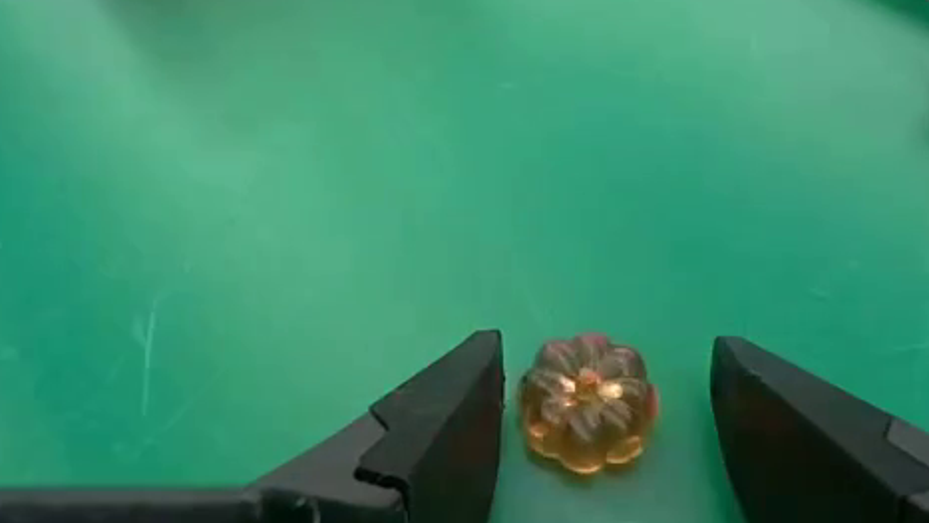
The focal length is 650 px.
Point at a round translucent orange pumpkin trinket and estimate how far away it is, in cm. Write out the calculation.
Location: (585, 402)
Edge pixels: (588, 335), (588, 474)
Apparent size = 474 - 335 = 139 px
Physical size ≈ 2.3 cm
Depth = focal length × physical size / apparent size = 650 × 2.3 / 139 = 10.8 cm
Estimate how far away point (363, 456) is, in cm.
6.5
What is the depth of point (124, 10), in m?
0.202
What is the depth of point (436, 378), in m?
0.086
